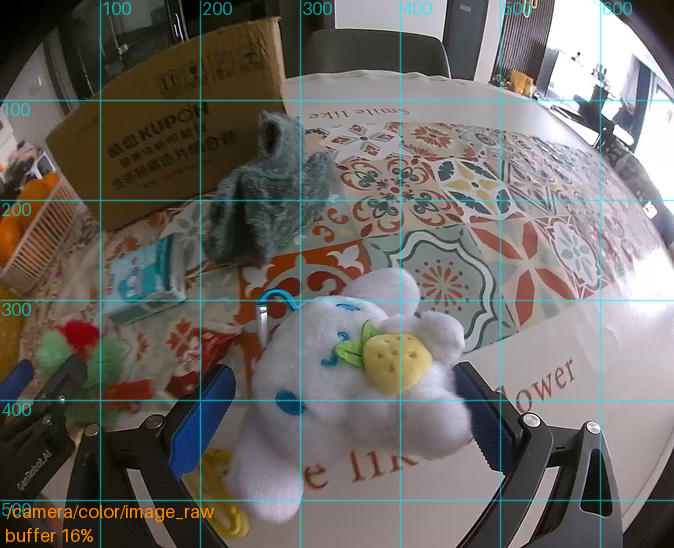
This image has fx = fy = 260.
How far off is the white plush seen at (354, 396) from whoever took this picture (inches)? 3.4 inches.
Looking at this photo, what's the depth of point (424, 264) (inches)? 7.1 inches.
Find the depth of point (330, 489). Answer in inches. 4.4 inches.
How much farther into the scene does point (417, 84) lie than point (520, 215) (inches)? 7.3 inches.
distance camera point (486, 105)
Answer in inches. 14.4 inches.
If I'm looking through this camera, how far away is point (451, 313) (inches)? 6.4 inches.
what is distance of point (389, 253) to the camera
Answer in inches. 7.3 inches.
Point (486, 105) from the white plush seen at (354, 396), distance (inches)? 22.9 inches.
